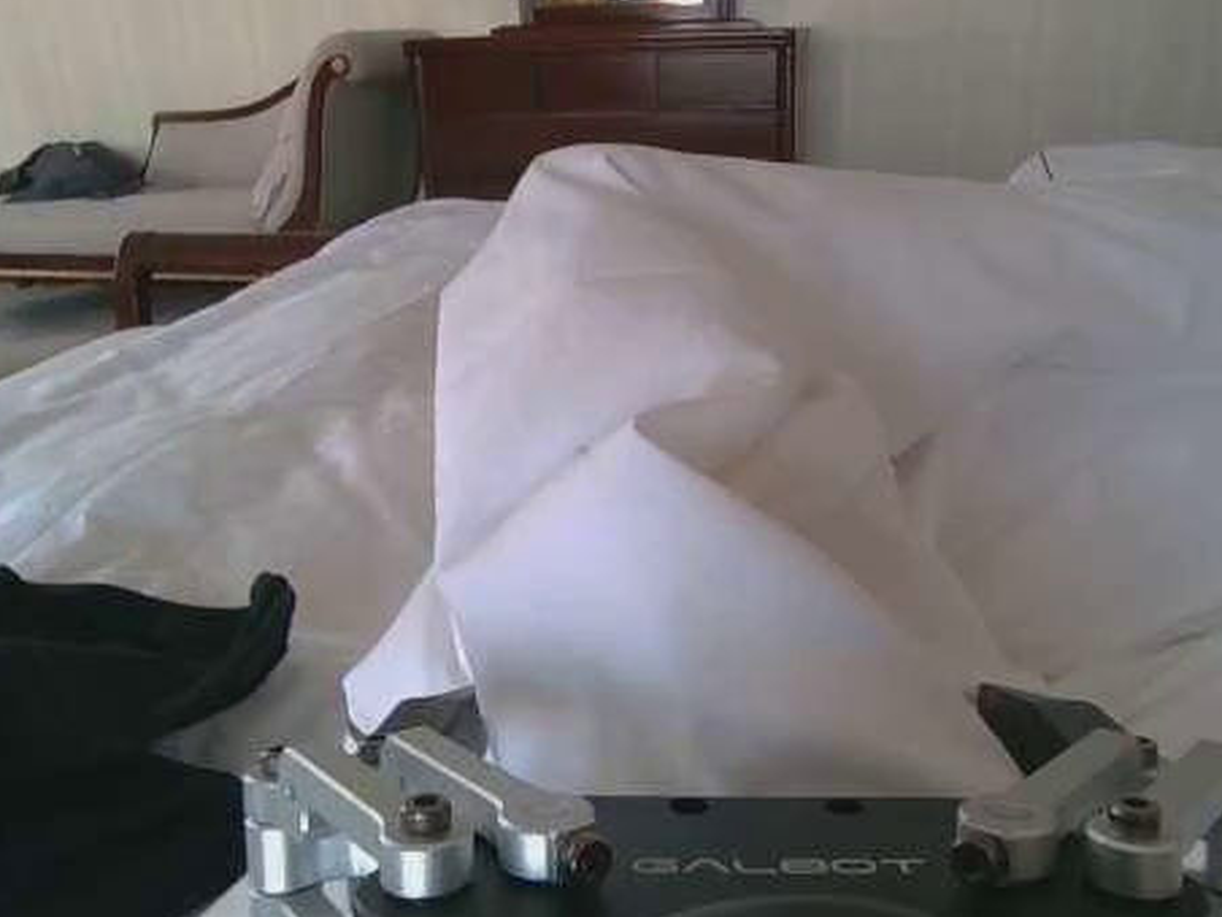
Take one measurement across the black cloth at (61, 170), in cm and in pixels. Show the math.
Actual size ≈ 47.4 cm
Opposite edges: (0, 173), (138, 168)
Size in pixels = √((138 - 0)² + (173 - 168)²) = 138 px
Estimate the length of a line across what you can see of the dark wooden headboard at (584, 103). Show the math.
Actual size ≈ 110.9 cm
Opposite edges: (424, 120), (792, 82)
Size in pixels = √((792 - 424)² + (120 - 82)²) = 370 px
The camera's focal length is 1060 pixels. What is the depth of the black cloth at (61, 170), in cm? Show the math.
Depth = focal length × actual size / size in pixels = 1060 × 47.4 / 138 = 364.1 cm
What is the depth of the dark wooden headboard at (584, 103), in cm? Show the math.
Depth = focal length × actual size / size in pixels = 1060 × 110.9 / 370 = 317.7 cm
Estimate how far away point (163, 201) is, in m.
3.478
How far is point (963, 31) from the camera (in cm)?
330.4
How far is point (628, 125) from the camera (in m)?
3.110
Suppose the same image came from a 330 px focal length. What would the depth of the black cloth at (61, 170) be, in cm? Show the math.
Depth = focal length × actual size / size in pixels = 330 × 47.4 / 138 = 113.3 cm
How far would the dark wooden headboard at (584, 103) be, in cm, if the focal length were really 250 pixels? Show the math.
Depth = focal length × actual size / size in pixels = 250 × 110.9 / 370 = 74.9 cm
